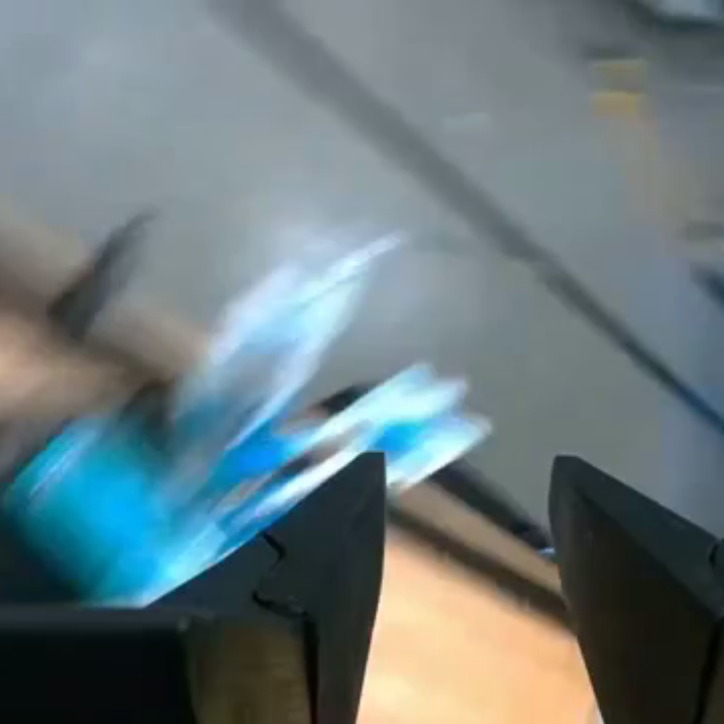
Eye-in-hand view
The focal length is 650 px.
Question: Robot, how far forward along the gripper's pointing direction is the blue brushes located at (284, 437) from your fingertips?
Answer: 126 mm.

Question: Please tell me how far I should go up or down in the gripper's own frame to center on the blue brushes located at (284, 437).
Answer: 53 mm down.

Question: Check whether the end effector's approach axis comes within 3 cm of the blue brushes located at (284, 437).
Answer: No.

